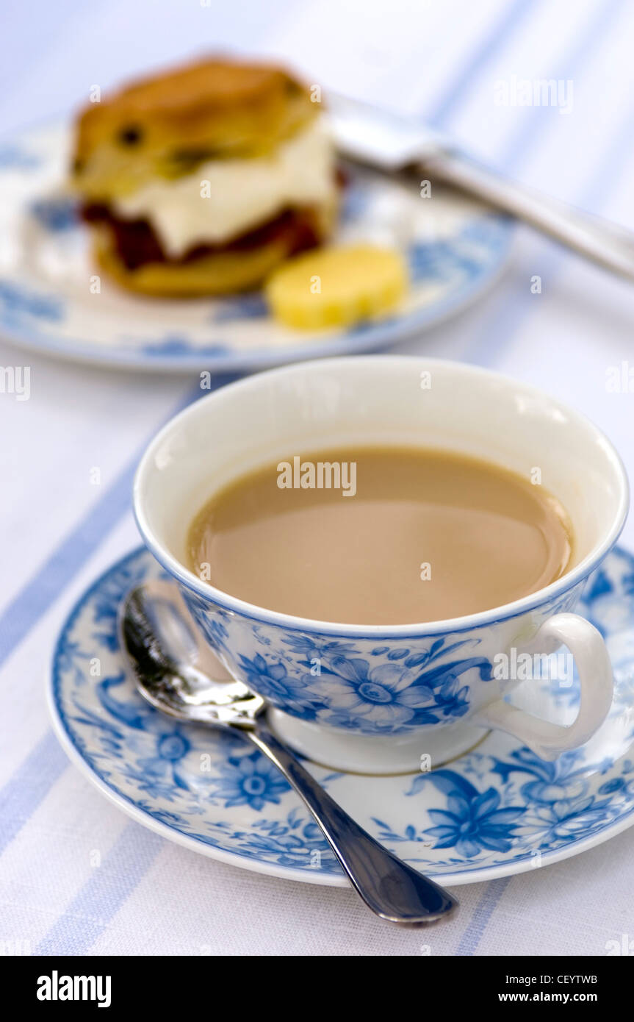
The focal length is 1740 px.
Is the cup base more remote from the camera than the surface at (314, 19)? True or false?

False.

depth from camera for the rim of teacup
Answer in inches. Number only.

11.9

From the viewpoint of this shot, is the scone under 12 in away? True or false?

False.

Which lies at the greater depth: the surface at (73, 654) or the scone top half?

scone top half

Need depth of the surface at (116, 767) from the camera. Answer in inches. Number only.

13.0

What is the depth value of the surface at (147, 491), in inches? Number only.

13.4

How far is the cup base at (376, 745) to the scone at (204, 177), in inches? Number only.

9.3

